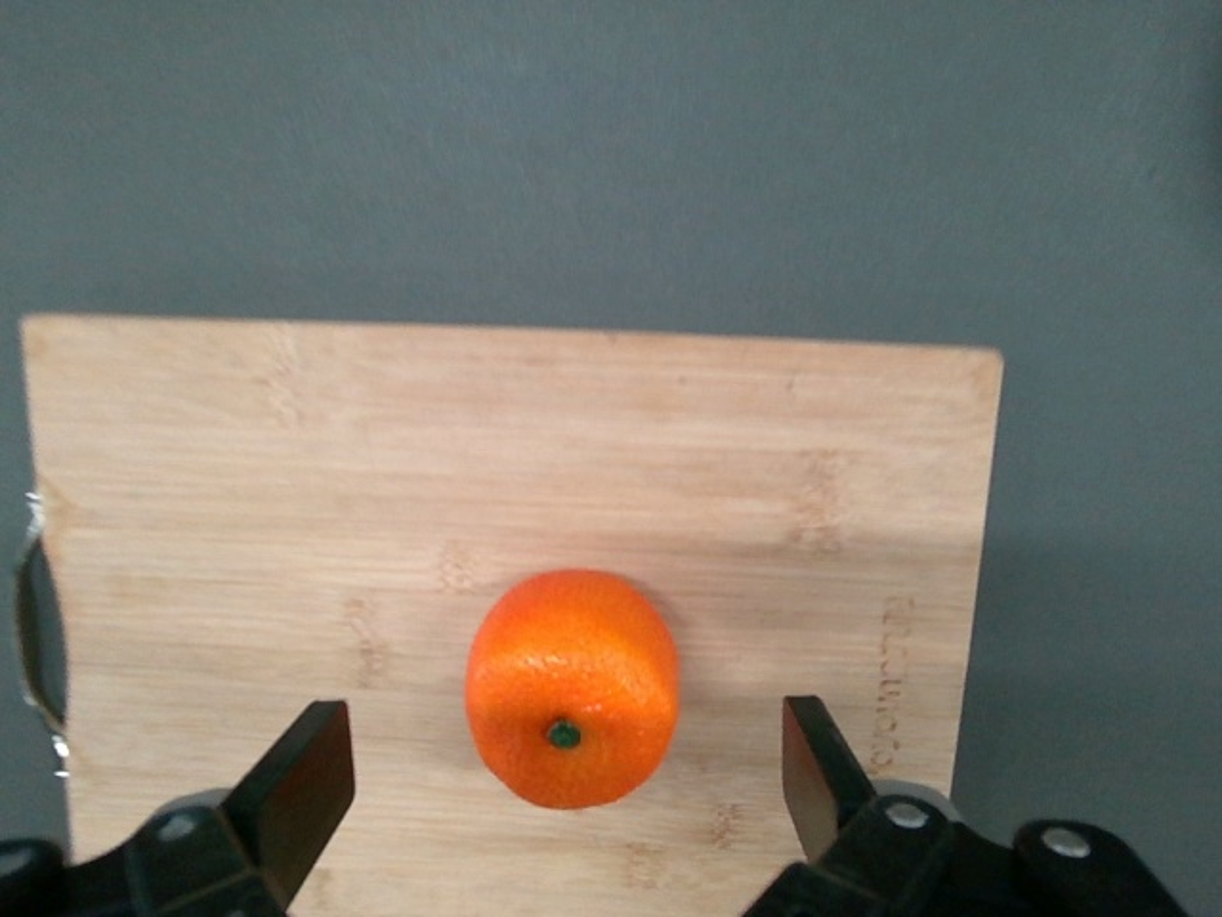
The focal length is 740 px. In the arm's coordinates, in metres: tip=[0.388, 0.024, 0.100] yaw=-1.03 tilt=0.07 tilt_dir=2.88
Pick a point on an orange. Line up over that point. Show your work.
Orange: pixel (575, 660)
Spot straight below the gripper: (587, 669)
Error right in the image ≈ -0.003 m
Error up in the image ≈ 0.002 m
Image right, in the arm's axes = (cos(yaw), sin(yaw)) = (cos(-1.03), sin(-1.03)) = (0.515, -0.857)
Image up, in the arm's axes = (-sin(yaw), cos(yaw)) = (0.857, 0.515)
Move = error right × image right + error up × image up = -0.003 × (0.515, -0.857) + 0.002 × (0.857, 0.515) = (0.000, 0.004) m
Goal = tip + move = (0.388, 0.024) + (0.000, 0.004) = (0.388, 0.028) m
Distance to move = √(0.000² + 0.004²) = 0.004 m
Lined up to begin with (within 0.02 m)? 0.004 < 0.02, so yes
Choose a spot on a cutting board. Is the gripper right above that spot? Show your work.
Cutting board: pixel (294, 511)
Spot straight below the gripper: (587, 669)
Error right in the image ≈ -0.107 m
Error up in the image ≈ 0.035 m
Image right, in the arm's axes = (cos(yaw), sin(yaw)) = (cos(-1.03), sin(-1.03)) = (0.515, -0.857)
Image up, in the arm's axes = (-sin(yaw), cos(yaw)) = (0.857, 0.515)
Move = error right × image right + error up × image up = -0.107 × (0.515, -0.857) + 0.035 × (0.857, 0.515) = (-0.025, 0.110) m
Goal = tip + move = (0.388, 0.024) + (-0.025, 0.110) = (0.363, 0.134) m
Distance to move = √((-0.025)² + 0.110²) = 0.113 m
Lined up (within 0.02 m)? 0.113 ≥ 0.02, so no
